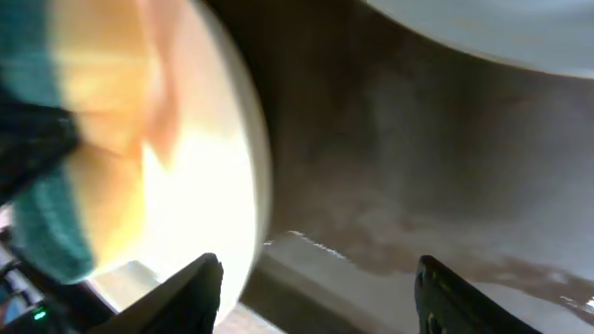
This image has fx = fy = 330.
Going by the picture from the wrist, should the gripper shift up or shift down to point at the white plate at column 551, row 21?
a: down
b: up
Answer: b: up
Does the white plate at column 551, row 21 appear on the right-hand side relative to the gripper?
a: No
b: Yes
Answer: b: Yes
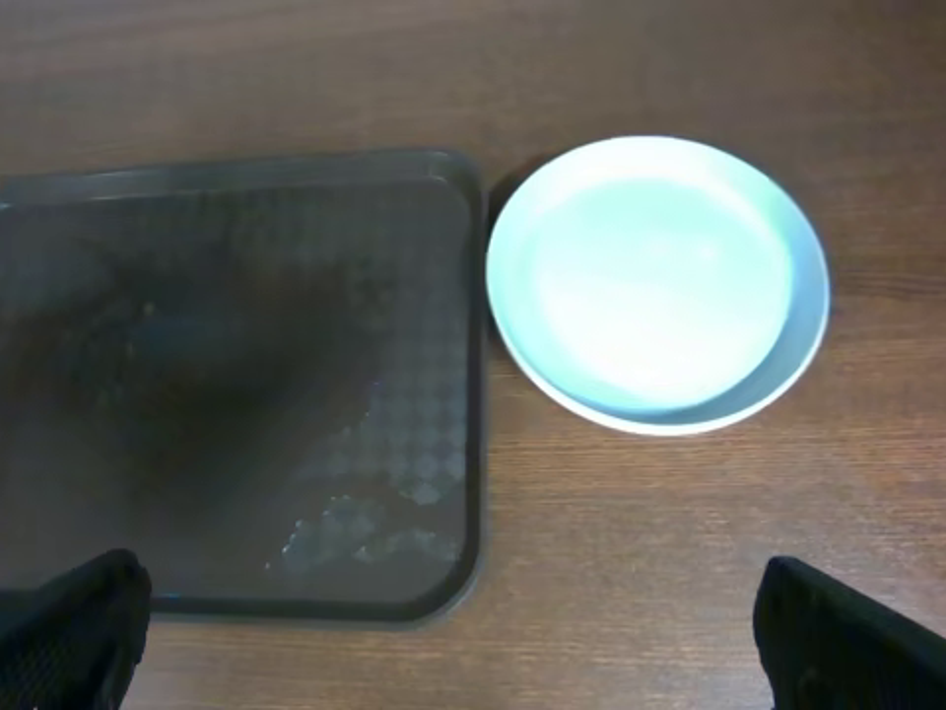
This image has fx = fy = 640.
Does the white plate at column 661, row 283 appear on the right-hand side relative to the gripper?
a: Yes
b: No
Answer: a: Yes
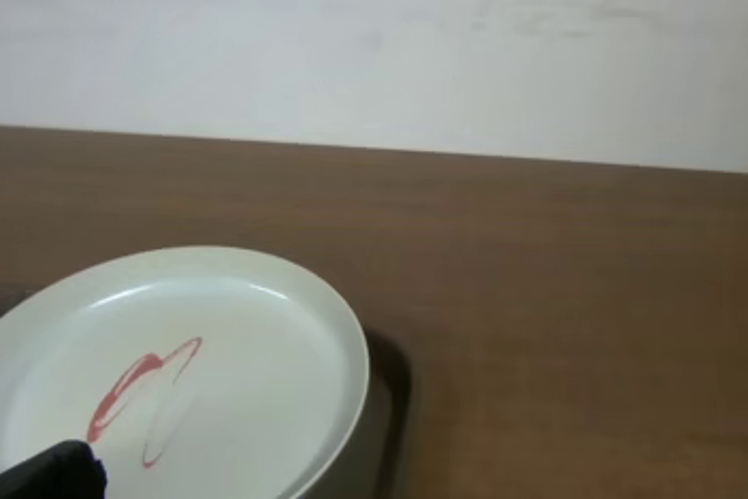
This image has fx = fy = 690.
Does the white plate at column 182, row 359 appear on the right-hand side relative to the gripper?
a: Yes
b: No
Answer: b: No
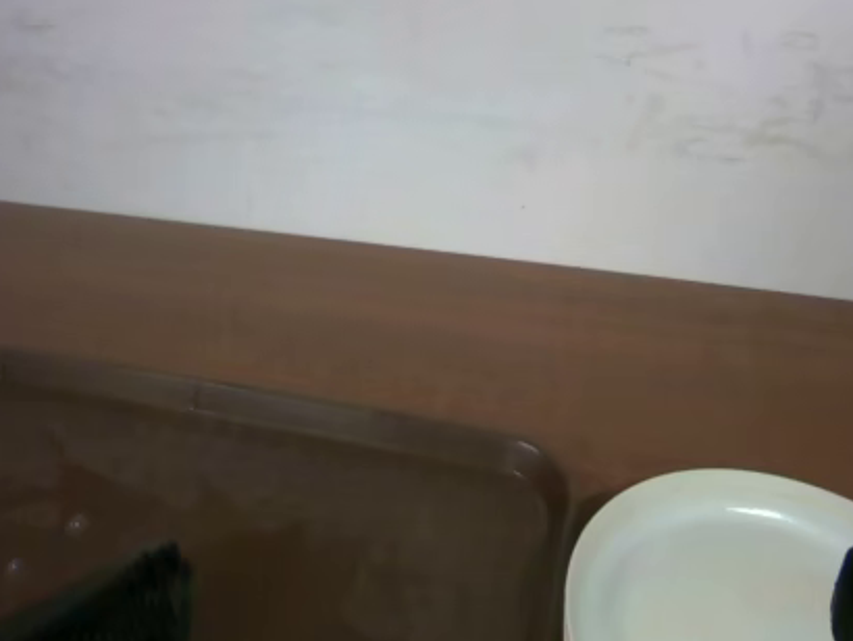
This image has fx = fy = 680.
Does the white plate at column 706, row 562 appear on the right-hand side relative to the gripper?
a: No
b: Yes
Answer: b: Yes
